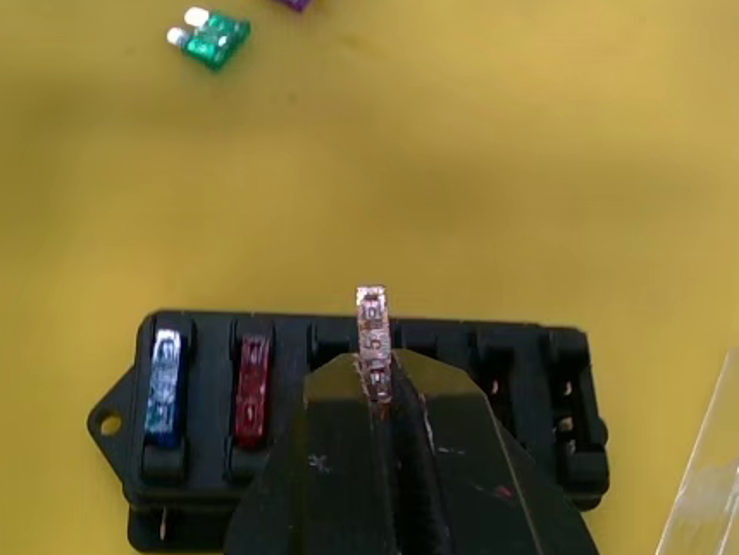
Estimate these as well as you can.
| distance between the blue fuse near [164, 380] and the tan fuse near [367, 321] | 46 mm. |
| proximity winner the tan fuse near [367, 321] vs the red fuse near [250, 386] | The tan fuse. |
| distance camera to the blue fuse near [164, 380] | 124 mm. |
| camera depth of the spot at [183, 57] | 187 mm. |
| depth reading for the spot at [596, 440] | 132 mm. |
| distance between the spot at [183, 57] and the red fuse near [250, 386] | 105 mm. |
